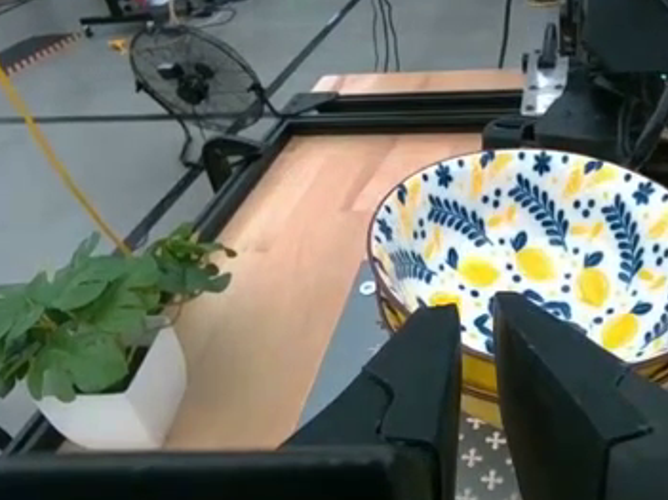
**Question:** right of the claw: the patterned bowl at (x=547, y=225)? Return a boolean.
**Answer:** true

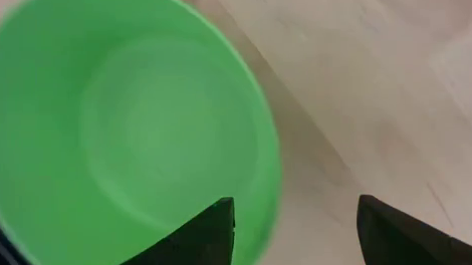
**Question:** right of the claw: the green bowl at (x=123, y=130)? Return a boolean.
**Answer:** false

